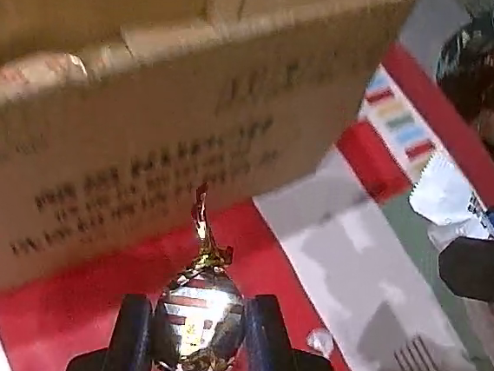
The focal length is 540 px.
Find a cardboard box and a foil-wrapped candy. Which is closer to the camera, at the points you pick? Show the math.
Cardboard box: pixel (33, 49), depth ≈ 31.7 cm
Foil-wrapped candy: pixel (197, 320), depth ≈ 11.2 cm
Compare the depths: 11.2 < 31.7
Closer: foil-wrapped candy
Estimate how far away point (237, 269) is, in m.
0.284
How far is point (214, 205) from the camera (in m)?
0.284
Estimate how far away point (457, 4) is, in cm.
172.0
